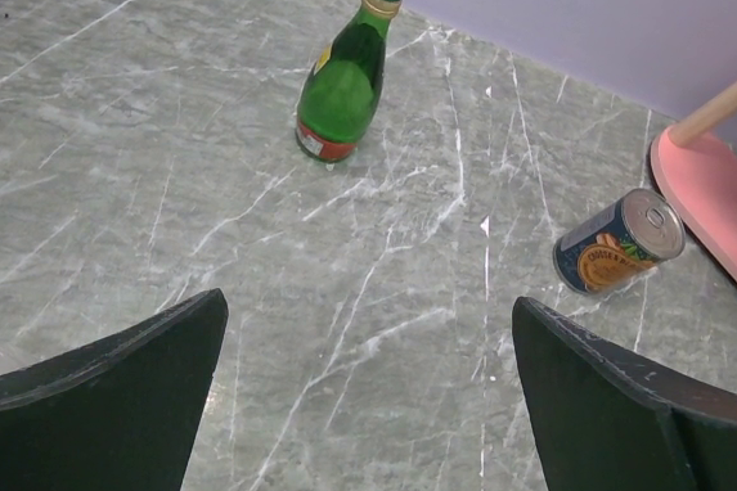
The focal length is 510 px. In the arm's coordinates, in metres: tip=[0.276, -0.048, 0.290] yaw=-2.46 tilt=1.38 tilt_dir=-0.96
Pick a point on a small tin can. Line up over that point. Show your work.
Small tin can: at (633, 235)
Going straight down, the gripper lands at: (244, 427)
Gap right in the picture ~ 0.308 m
Gap up in the picture ~ 0.172 m
Picture right, in the arm's axes = (cos(yaw), sin(yaw)) = (cos(-2.46), sin(-2.46)) = (-0.777, -0.630)
Picture up, in the arm's axes = (-sin(yaw), cos(yaw)) = (0.630, -0.777)
Move = gap right * picture right + gap up * picture up = 0.308 * (-0.777, -0.630) + 0.172 * (0.630, -0.777) = (-0.131, -0.328) m
New position = tip + move = (0.276, -0.048) + (-0.131, -0.328) = (0.145, -0.376) m
Length of the move = sqrt((-0.131)**2 + (-0.328)**2) = 0.353 m
Already lined up (within 0.02 m)? 0.353 >= 0.02, so no
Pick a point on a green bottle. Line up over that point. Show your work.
Green bottle: at (344, 85)
Going straight down, the gripper lands at: (244, 427)
Gap right in the picture ~ 0.029 m
Gap up in the picture ~ 0.258 m
Picture right, in the arm's axes = (cos(yaw), sin(yaw)) = (cos(-2.46), sin(-2.46)) = (-0.777, -0.630)
Picture up, in the arm's axes = (-sin(yaw), cos(yaw)) = (0.630, -0.777)
Move = gap right * picture right + gap up * picture up = 0.029 * (-0.777, -0.630) + 0.258 * (0.630, -0.777) = (0.140, -0.219) m
New position = tip + move = (0.276, -0.048) + (0.140, -0.219) = (0.416, -0.267) m
Length of the move = sqrt(0.140**2 + (-0.219)**2) = 0.260 m
Already lined up (within 0.02 m)? 0.260 >= 0.02, so no
